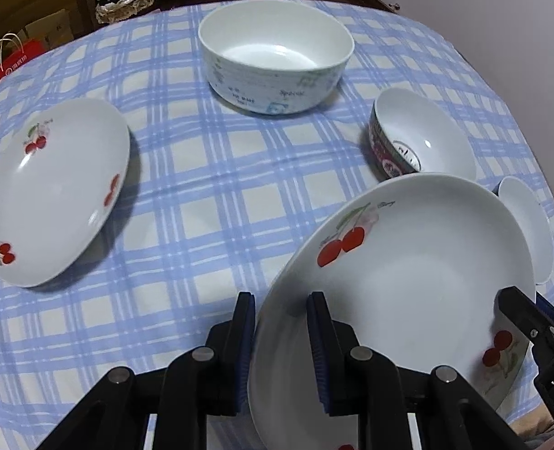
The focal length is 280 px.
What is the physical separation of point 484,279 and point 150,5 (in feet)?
4.555

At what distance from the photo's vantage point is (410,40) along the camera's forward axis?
0.347 meters

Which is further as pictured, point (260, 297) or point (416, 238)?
point (260, 297)

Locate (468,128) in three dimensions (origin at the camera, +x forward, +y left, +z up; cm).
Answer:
(28.7, -24.8, 12.7)

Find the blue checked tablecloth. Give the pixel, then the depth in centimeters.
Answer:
(204, 187), 21.6 centimeters

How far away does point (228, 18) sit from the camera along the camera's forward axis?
23.6 cm

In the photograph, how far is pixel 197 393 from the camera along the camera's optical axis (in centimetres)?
6.1

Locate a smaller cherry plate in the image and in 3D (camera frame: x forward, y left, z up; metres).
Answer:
(54, 192), at (0.200, 0.208, 0.031)

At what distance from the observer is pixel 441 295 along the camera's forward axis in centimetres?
14.2

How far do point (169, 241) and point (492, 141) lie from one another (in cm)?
41.4

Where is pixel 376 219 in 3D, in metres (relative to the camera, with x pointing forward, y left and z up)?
(0.127, -0.047, 0.003)

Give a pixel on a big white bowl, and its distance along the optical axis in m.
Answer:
(277, 60), 0.282 m

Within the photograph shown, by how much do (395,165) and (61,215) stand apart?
0.919 ft

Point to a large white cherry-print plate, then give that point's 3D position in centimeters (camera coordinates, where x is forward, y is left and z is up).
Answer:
(400,277), at (14.0, -6.7, -2.9)

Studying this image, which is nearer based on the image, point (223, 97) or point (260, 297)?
point (260, 297)

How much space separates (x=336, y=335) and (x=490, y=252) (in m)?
0.123

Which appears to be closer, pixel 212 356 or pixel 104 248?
pixel 212 356

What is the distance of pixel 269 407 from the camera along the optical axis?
4.29 inches

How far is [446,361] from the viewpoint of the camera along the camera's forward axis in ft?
0.462

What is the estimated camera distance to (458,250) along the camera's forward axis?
0.140m

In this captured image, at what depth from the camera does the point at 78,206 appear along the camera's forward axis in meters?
0.198
